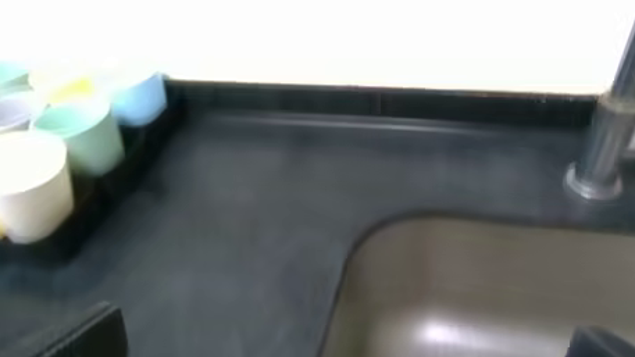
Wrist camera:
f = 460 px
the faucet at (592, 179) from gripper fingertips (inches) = 15.1
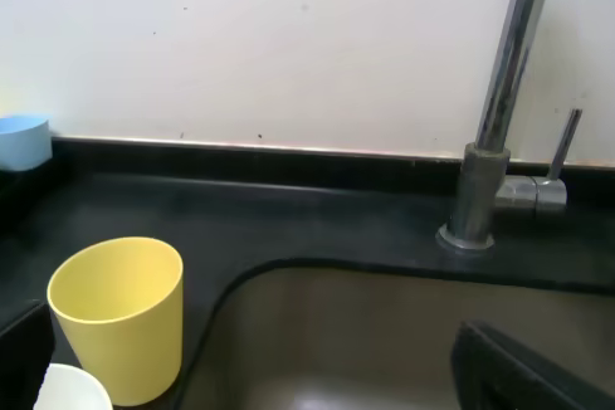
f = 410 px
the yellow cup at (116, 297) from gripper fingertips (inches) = 7.9
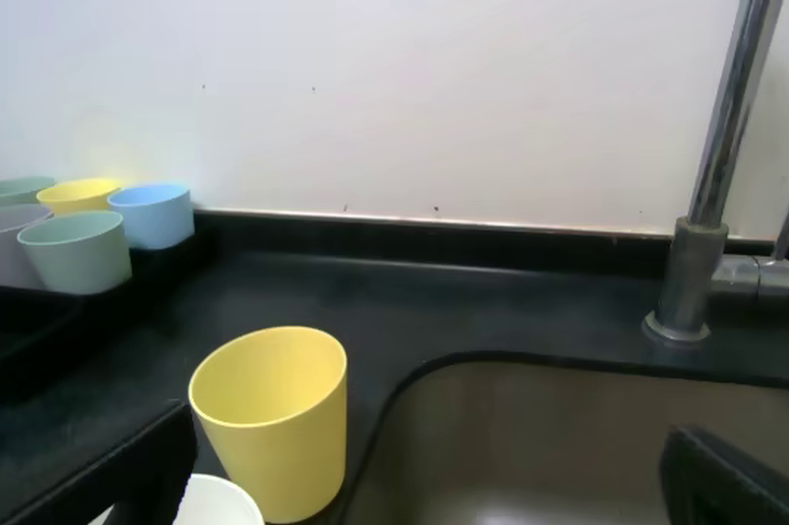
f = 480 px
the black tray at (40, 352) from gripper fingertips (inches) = 14.5
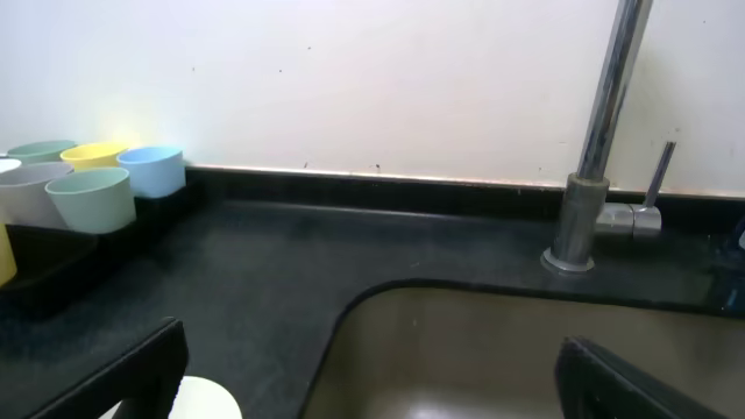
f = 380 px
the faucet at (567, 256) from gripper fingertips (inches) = 13.2
